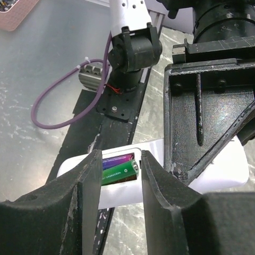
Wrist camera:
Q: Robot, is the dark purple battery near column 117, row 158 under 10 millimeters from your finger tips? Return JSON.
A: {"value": false}
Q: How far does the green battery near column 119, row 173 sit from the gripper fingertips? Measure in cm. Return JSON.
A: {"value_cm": 2.1}
